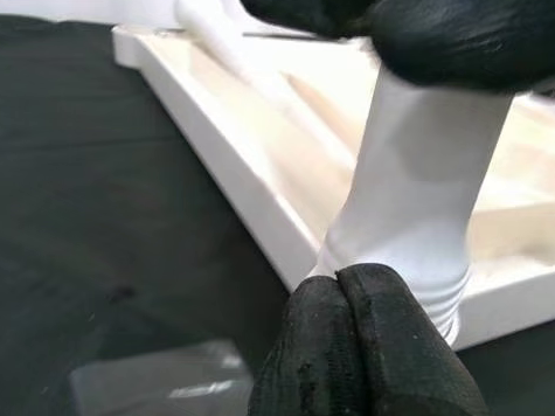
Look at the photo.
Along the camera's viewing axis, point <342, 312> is 7.3 cm out.
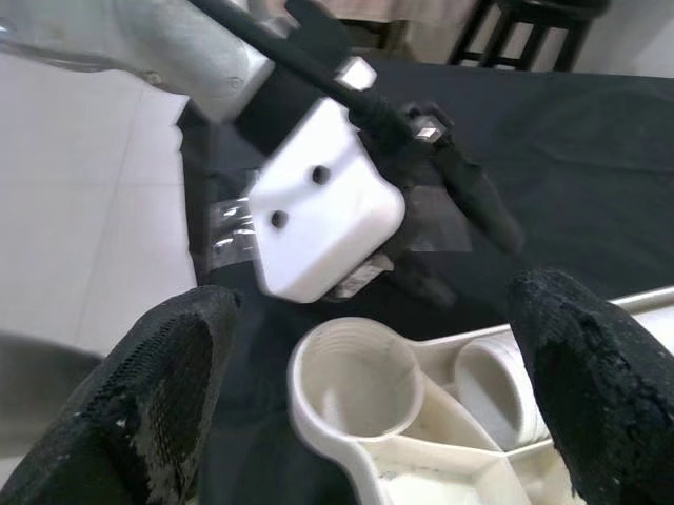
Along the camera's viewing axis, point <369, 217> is 13.0 cm out.
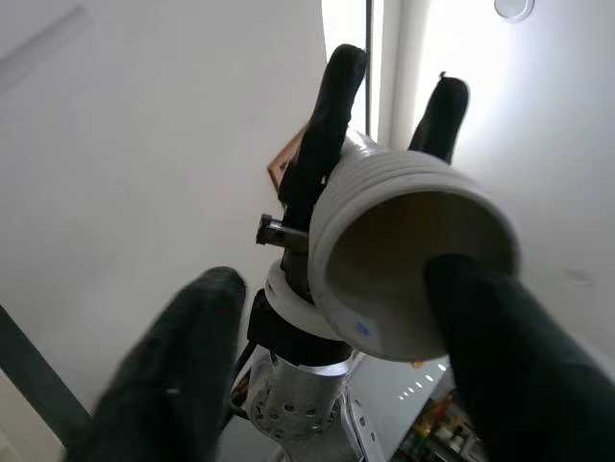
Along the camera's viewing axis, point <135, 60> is 82.7 cm out.
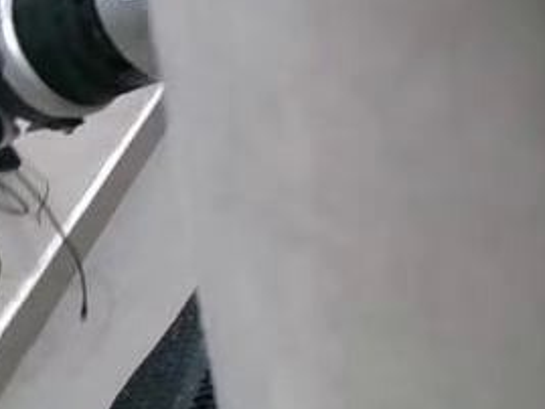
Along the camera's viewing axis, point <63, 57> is 33.1 cm out.
